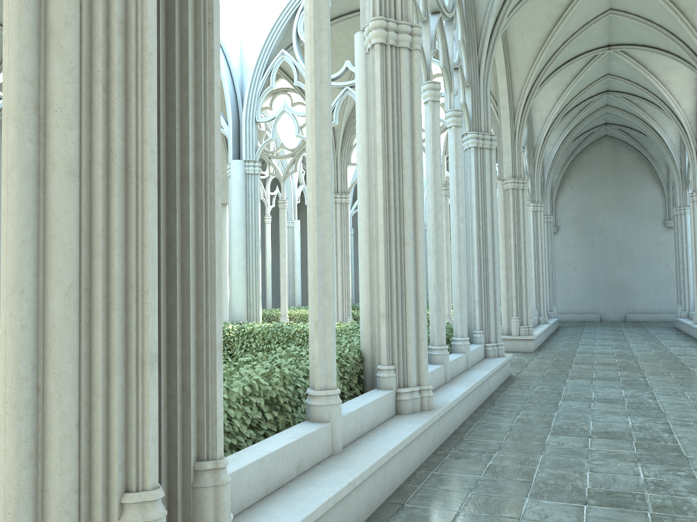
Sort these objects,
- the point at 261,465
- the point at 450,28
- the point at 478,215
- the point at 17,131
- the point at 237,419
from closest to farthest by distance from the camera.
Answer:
the point at 17,131 → the point at 261,465 → the point at 237,419 → the point at 450,28 → the point at 478,215

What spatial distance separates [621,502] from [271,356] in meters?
3.16

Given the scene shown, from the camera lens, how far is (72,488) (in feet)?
6.81

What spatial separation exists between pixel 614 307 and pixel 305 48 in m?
23.8

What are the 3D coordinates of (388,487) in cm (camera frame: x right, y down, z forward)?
(29, 165, 438)

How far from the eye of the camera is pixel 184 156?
2561 millimetres

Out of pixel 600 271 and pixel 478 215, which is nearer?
pixel 478 215

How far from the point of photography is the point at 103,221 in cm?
215

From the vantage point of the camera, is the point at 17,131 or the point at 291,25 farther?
the point at 291,25

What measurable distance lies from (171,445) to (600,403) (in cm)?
659

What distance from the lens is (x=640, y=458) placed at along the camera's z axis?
205 inches

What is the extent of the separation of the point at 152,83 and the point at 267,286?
18.2 metres

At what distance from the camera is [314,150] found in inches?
170

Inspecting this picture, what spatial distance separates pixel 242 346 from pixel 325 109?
22.7 ft

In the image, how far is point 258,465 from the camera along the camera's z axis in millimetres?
3307

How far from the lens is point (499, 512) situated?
4.03 metres

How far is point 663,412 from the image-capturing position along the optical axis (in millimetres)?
7038

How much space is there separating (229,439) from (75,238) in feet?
6.48

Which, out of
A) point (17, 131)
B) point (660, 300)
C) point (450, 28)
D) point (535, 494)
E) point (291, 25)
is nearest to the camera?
point (17, 131)

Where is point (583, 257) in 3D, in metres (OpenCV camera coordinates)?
(9.98, -0.16, 25.61)

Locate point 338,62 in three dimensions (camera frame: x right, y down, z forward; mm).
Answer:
(-246, -4955, 15022)

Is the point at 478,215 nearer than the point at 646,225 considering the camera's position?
Yes

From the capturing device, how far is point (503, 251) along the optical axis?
1441 centimetres
